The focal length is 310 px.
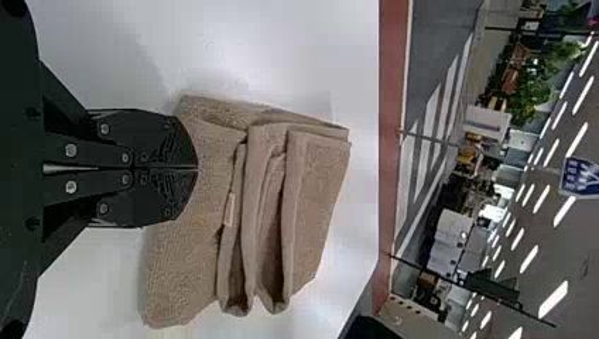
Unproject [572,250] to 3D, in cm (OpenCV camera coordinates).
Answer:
(481.4, 145.5, 534.0)

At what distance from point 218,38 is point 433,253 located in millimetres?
9828

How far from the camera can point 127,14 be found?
168 millimetres

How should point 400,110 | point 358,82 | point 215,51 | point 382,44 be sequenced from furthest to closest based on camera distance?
point 400,110 > point 382,44 > point 358,82 > point 215,51

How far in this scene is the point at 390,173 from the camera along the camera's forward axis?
3.843 metres

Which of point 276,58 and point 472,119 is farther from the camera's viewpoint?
point 472,119

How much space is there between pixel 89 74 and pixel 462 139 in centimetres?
906.4

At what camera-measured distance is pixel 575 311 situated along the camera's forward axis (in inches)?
177.61

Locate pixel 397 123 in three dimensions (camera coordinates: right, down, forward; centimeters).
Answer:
(111.2, -50.8, 347.1)

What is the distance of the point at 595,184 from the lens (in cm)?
255.6

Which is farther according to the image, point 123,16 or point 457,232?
point 457,232

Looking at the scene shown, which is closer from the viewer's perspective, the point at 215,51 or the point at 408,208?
the point at 215,51

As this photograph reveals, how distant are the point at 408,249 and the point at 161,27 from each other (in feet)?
25.055

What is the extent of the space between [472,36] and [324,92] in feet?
21.895

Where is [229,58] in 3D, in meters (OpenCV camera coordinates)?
(-0.054, -0.084, 0.235)

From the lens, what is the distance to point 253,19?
0.241 metres

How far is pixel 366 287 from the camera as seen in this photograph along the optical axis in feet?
15.568

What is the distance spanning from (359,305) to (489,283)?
194.7cm

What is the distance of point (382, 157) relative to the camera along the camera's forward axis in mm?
3343

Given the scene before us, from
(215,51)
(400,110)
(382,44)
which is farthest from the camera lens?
(400,110)

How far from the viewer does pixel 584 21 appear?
4876 mm

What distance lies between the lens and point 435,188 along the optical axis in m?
7.733

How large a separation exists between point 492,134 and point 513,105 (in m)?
3.401
